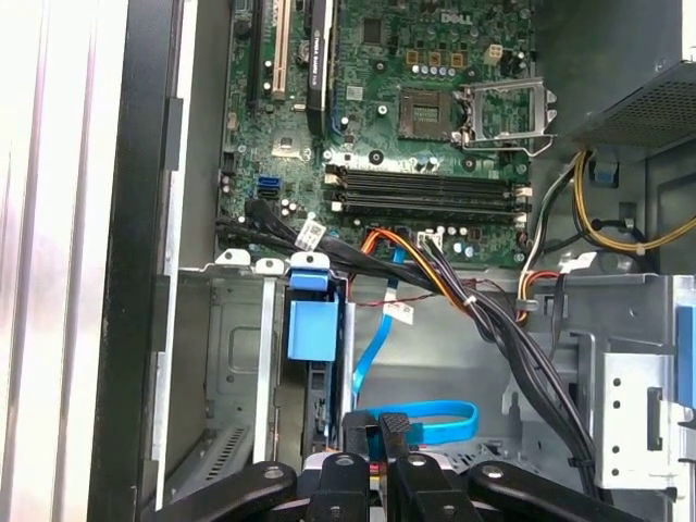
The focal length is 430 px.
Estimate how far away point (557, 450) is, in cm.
29.6
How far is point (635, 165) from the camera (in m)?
0.363
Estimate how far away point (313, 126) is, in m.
0.301
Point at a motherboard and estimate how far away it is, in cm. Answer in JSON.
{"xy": [349, 129], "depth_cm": 34.2}
